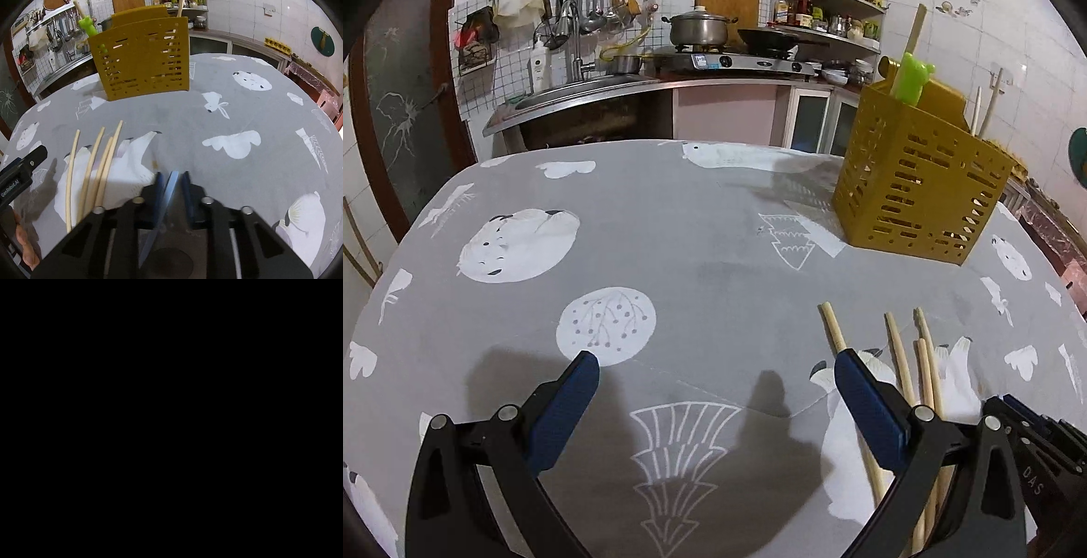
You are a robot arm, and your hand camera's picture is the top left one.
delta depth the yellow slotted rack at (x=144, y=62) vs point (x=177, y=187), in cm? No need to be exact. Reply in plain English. Estimated 6 centimetres.
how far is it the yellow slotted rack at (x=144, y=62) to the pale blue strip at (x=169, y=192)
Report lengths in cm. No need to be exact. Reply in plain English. 18 centimetres
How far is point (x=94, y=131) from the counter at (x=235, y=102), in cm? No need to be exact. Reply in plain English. Just about 23 centimetres.
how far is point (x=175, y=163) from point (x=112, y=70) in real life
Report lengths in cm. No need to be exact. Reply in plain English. They're about 18 centimetres apart.
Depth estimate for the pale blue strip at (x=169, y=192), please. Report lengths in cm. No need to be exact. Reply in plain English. It's about 12 centimetres away.
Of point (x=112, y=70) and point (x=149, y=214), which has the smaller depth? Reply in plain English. Should be point (x=149, y=214).
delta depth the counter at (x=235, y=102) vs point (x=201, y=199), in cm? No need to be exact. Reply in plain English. Around 11 centimetres, I think.
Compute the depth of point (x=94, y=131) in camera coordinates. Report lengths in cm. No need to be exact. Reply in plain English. That's 17 centimetres.
